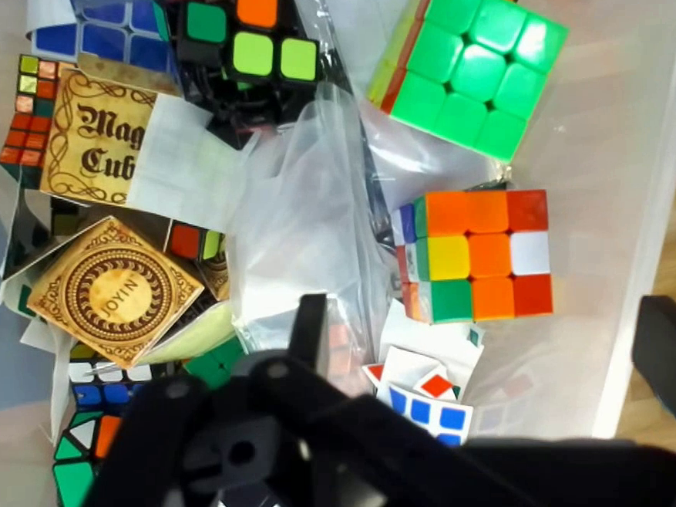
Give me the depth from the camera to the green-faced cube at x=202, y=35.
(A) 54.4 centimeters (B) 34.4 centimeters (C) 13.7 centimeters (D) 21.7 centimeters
D
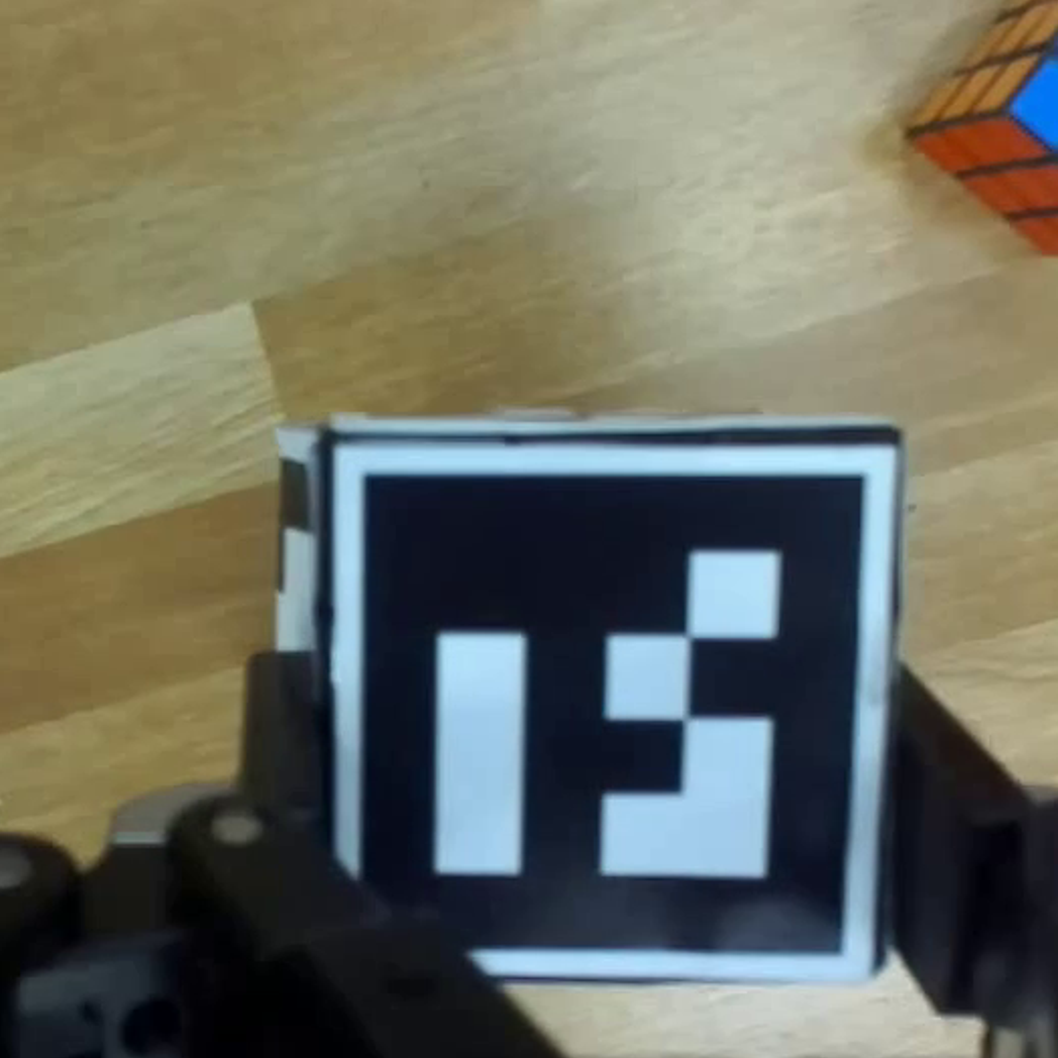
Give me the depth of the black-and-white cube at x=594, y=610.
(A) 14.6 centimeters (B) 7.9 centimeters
A
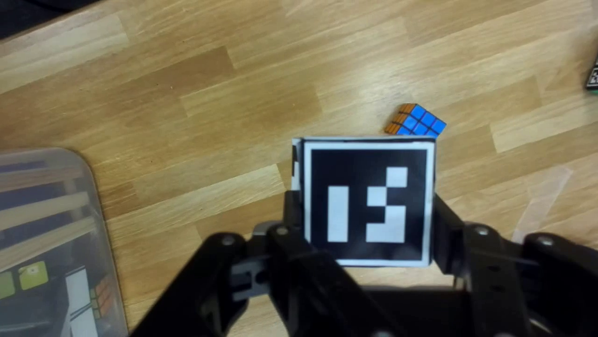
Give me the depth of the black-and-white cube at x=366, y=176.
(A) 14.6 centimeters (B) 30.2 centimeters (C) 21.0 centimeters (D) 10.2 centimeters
A
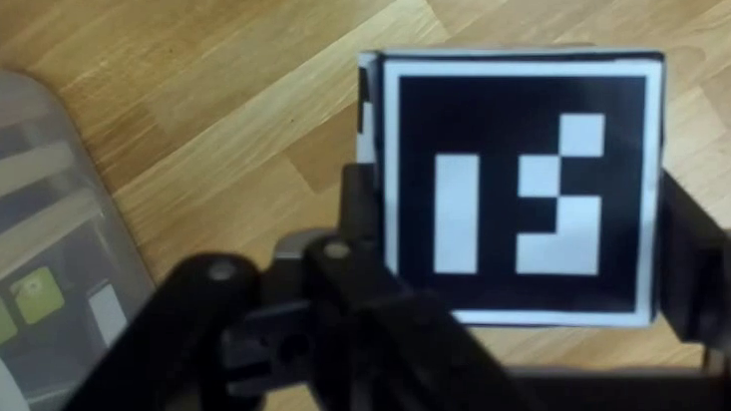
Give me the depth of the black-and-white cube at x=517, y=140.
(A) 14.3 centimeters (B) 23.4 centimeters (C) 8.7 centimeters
A
